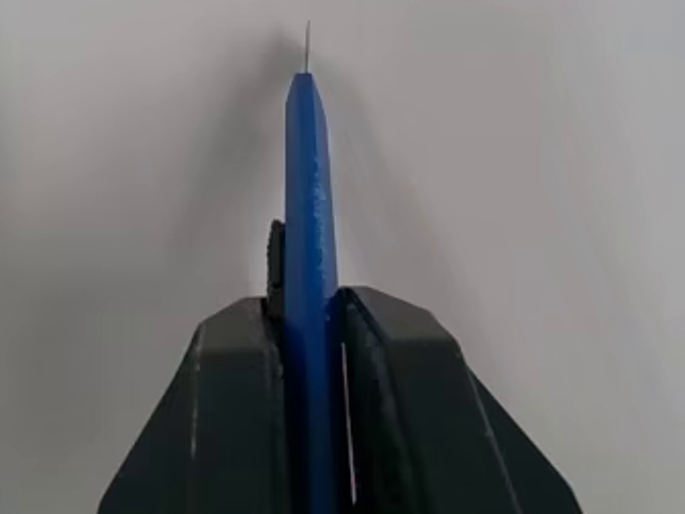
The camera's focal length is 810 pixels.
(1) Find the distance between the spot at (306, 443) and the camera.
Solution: About 7.3cm.
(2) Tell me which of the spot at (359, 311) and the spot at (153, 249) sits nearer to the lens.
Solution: The spot at (359, 311).
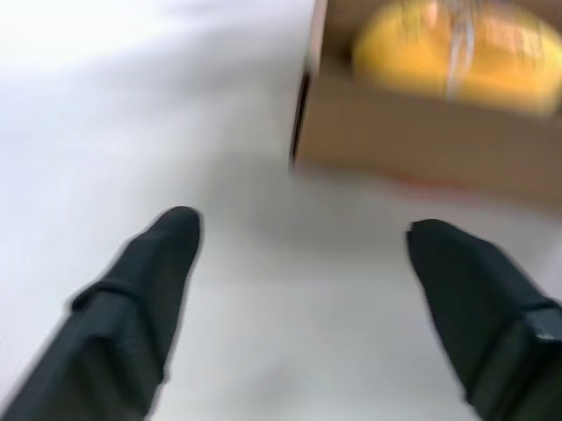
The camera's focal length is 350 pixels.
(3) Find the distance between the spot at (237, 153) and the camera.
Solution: About 18.1cm.
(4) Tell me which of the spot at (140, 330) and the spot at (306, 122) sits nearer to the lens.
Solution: The spot at (140, 330).
